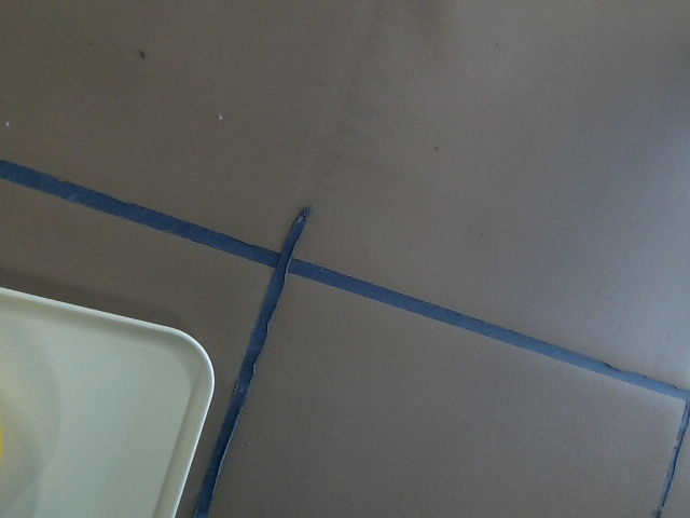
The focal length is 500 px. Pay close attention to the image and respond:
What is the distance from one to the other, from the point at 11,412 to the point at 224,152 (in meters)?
0.186

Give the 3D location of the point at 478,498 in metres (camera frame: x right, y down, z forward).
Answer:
(0.101, 0.179, 0.380)

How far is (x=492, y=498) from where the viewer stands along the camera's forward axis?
0.384m

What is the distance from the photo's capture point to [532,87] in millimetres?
381

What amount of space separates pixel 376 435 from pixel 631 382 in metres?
0.239

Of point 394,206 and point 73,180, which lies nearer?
point 73,180

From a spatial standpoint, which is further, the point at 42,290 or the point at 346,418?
the point at 346,418

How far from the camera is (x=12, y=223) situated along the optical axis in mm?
268

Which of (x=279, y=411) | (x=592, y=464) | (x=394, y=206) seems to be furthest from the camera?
(x=592, y=464)

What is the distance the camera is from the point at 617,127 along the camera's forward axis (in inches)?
16.23

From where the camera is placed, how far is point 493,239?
37.5cm

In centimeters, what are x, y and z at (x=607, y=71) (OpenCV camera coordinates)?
(21.3, -15.4, 40.6)

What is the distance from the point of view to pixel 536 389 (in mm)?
395

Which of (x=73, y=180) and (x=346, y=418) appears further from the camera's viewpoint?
(x=346, y=418)

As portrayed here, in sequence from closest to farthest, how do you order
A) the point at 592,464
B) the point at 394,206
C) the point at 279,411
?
the point at 279,411, the point at 394,206, the point at 592,464

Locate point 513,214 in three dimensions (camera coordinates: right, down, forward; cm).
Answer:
(12.7, -3.6, 38.0)

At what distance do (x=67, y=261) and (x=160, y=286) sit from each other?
0.050 metres

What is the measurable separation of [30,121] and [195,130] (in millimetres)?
86

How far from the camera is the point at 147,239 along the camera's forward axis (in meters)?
0.292

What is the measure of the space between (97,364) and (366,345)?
0.165 metres

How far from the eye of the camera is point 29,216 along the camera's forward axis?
0.887 ft

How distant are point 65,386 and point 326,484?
0.570 ft

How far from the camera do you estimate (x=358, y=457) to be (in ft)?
1.129
